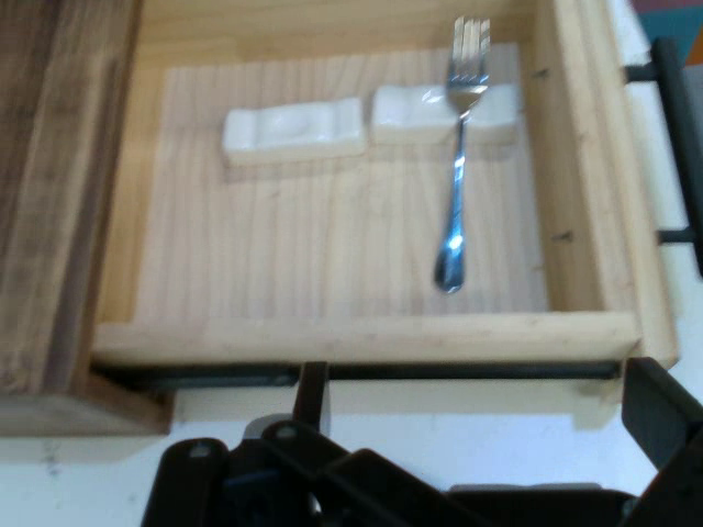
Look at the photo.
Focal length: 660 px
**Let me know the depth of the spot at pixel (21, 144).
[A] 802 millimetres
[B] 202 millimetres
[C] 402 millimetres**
[C]

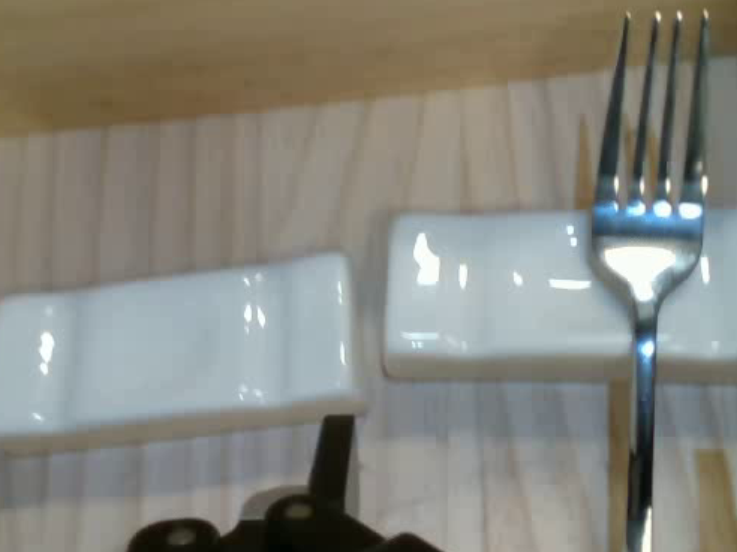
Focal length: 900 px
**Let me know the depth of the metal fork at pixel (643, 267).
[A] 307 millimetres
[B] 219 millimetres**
[B]

